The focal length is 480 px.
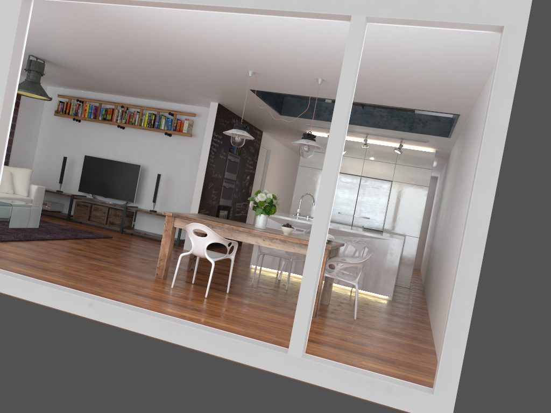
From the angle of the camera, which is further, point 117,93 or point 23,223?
point 117,93

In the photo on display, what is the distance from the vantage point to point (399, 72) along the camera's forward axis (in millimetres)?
4594

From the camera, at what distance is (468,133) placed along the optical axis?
5360 mm

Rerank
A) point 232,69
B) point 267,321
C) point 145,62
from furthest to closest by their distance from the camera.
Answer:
1. point 145,62
2. point 232,69
3. point 267,321

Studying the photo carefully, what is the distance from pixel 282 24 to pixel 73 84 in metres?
6.22

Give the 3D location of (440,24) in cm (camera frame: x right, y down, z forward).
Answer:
(96, -106, 277)

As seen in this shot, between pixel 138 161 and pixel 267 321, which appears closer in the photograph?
pixel 267 321

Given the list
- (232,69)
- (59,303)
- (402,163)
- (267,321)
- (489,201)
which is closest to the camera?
(489,201)

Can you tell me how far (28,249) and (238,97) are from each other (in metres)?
3.53

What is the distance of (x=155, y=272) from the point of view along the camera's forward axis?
18.1 feet

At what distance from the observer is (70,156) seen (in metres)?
9.34

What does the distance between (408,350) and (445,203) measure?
136 inches

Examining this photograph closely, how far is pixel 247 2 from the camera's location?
3178 mm

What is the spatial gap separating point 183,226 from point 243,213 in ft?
15.9

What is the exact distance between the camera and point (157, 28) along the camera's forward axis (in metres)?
4.63

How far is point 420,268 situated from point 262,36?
9.90 m

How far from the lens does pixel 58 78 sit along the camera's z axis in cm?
847

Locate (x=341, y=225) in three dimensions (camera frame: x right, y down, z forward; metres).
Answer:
(1.00, 0.29, 7.27)

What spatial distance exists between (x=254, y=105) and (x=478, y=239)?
538cm

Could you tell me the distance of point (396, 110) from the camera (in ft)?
24.3

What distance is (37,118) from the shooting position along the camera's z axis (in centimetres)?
948

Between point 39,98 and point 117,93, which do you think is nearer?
point 39,98

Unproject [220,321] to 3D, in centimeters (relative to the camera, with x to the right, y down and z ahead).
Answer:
(-45, 96, 397)
